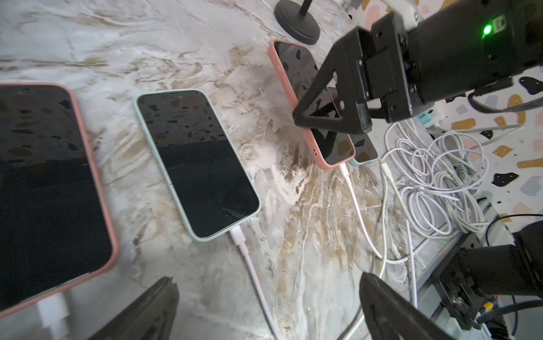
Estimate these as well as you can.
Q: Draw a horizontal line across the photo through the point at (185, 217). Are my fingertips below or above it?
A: below
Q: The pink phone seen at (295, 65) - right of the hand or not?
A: yes
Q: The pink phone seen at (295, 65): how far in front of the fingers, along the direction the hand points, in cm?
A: around 19.0 centimeters
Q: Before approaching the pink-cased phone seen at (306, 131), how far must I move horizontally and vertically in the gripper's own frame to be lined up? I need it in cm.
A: right: 4.1 centimeters / up: 3.7 centimeters
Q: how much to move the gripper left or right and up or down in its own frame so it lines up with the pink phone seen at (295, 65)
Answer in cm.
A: right: 3.1 centimeters / up: 9.6 centimeters
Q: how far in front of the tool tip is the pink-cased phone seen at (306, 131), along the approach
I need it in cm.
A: around 13.9 centimeters
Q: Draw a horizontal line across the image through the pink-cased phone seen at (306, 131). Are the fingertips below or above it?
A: below
